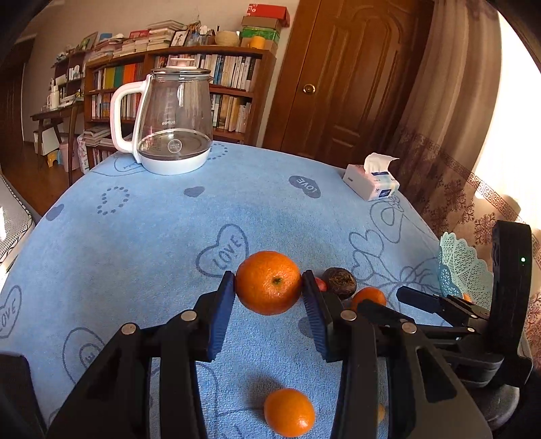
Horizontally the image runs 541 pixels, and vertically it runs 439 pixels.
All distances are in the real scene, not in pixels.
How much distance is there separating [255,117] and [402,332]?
1.242 m

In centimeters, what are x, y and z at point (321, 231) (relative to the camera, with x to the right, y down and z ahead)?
(7.9, 1.3, 30.6)

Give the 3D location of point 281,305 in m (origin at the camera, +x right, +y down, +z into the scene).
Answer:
(0.007, 0.046, 0.110)

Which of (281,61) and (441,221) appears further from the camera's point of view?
(281,61)

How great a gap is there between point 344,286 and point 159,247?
0.703 ft

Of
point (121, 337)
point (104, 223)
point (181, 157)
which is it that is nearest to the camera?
point (121, 337)

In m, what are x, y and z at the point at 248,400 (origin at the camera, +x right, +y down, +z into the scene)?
(-0.016, 0.143, 0.121)

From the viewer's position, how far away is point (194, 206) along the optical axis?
281 millimetres

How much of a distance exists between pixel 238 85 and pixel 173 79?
936mm

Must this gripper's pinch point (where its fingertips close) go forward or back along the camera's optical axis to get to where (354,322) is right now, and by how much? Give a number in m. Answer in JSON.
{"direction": "back", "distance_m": 0.060}

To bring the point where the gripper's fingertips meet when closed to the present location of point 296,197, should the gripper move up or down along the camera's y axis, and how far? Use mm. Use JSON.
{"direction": "up", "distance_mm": 80}

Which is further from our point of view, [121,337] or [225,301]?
[225,301]

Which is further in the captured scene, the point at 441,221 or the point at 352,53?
the point at 352,53

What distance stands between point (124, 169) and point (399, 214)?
1.913 ft

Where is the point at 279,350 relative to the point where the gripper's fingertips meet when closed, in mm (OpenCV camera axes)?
(10, 81, 33)

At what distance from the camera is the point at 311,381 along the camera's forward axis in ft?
0.468

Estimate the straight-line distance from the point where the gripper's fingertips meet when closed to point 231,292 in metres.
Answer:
0.030

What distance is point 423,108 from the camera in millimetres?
713

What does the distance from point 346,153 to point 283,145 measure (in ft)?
1.418

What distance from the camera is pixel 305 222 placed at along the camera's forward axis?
0.313 metres

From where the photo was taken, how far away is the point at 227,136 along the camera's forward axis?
3.697 ft

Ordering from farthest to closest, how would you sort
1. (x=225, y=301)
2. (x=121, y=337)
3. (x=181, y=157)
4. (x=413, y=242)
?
(x=413, y=242) > (x=181, y=157) > (x=225, y=301) > (x=121, y=337)

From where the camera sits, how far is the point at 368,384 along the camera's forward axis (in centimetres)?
4.1

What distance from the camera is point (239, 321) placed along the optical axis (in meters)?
0.178

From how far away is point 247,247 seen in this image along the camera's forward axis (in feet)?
0.826

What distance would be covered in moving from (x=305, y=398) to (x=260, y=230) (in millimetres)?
209

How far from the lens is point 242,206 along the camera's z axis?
0.306 metres
